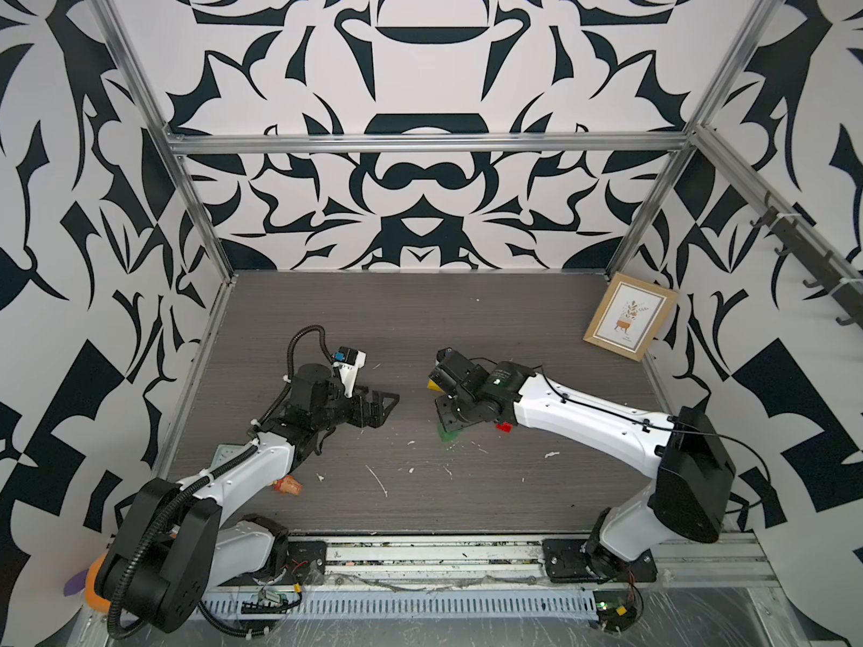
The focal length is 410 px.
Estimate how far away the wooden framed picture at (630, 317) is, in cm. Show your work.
Endpoints: (616, 353), (645, 281)
True size ≈ 19.1 cm
Size in pixels = √((645 - 616)² + (353 - 281)²) = 78 px
Distance from the camera = focal length × true size / size in pixels = 410 × 19.1 / 78 = 100.4 cm
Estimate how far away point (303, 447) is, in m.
0.64
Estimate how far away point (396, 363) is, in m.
1.03
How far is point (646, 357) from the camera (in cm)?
110.4
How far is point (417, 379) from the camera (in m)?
1.00
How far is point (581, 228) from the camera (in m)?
1.17
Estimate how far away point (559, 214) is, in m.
1.13
